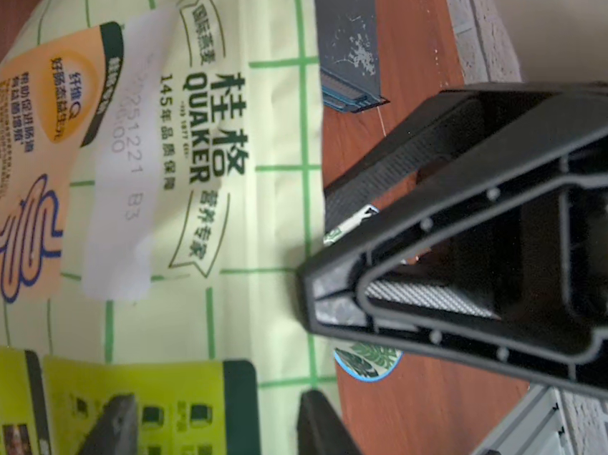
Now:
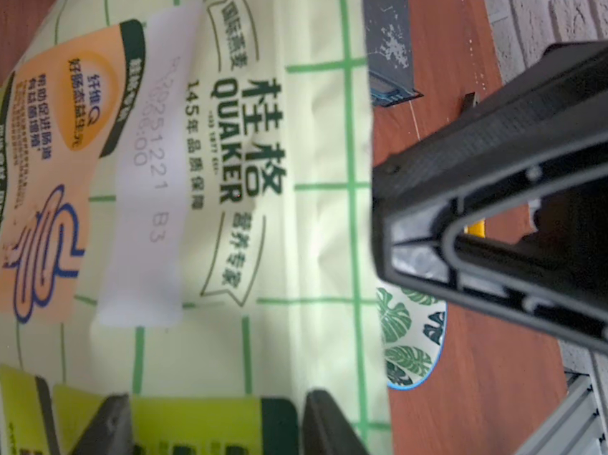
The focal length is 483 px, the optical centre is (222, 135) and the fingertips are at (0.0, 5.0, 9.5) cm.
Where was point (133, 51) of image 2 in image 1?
[112, 50]
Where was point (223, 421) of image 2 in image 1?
[189, 383]
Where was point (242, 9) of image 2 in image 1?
[211, 11]
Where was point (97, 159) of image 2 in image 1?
[78, 149]
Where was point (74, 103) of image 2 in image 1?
[56, 99]
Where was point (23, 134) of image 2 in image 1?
[7, 129]
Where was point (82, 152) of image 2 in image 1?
[63, 143]
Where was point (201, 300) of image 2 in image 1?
[169, 273]
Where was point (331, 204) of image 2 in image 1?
[287, 184]
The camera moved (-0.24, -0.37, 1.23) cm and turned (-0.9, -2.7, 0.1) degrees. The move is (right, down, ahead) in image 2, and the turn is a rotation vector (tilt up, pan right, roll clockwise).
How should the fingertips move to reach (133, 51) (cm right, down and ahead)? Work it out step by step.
Match in image 1: (112, 50)
Lens distortion: small
With the camera's turn undone = (112, 50) rotated by (0.9, 2.7, -0.1) degrees = (135, 43)
Parallax in y = 43 - 51 = -8 px, too small to triangulate
Estimated depth ≈ 11.8 cm
Right of the camera ≈ -2.2 cm
Down from the camera ≈ -1.9 cm
Offset = (right, down, depth) - fingertips = (-2.2, -1.9, 11.8) - (0.0, 5.0, 9.5) = (-2.2, -6.9, 2.3) cm
Would the fingertips close on that exact spot? no
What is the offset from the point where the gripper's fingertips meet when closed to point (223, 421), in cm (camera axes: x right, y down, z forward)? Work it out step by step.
Match in image 1: (189, 383)
Lens distortion: small
With the camera's turn undone = (189, 383) rotated by (0.9, 2.7, -0.1) degrees = (212, 373)
Parallax in y = 373 - 421 = -48 px
Pixels from centre = 373 - 135 = 238 px
Depth = (focal length × move down - pixels from centre × move ahead) / parallax = (483 × (-0.37) - 238 × 1.23) / (-48) = (-178.71 - 292.74) / (-48) = -471.45 / (-48) = 9.8 cm
Right of the camera ≈ 0.0 cm
Down from the camera ≈ 5.5 cm
Offset = (right, down, depth) - fingertips = (0.0, 5.5, 9.8) - (0.0, 5.0, 9.5) = (0.0, 0.5, 0.3) cm
Would the fingertips close on that exact spot? yes
